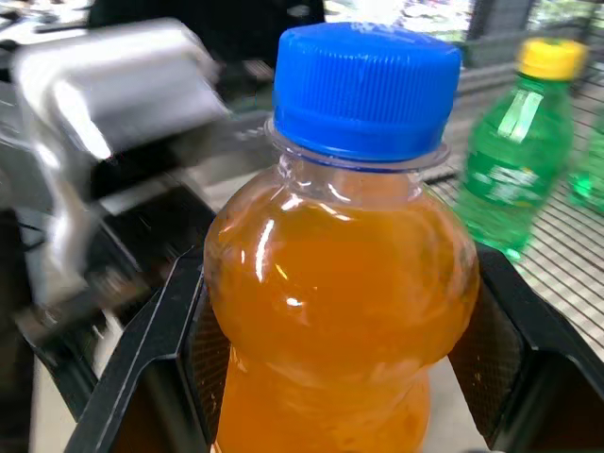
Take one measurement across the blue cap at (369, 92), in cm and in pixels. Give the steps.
True span ≈ 2.8 cm
Edges: (276, 81), (452, 102)
Span in pixels = √((452 − 276)² + (102 − 81)²) = 177 px
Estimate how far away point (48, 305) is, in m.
0.111
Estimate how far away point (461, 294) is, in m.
0.066
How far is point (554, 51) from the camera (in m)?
0.207
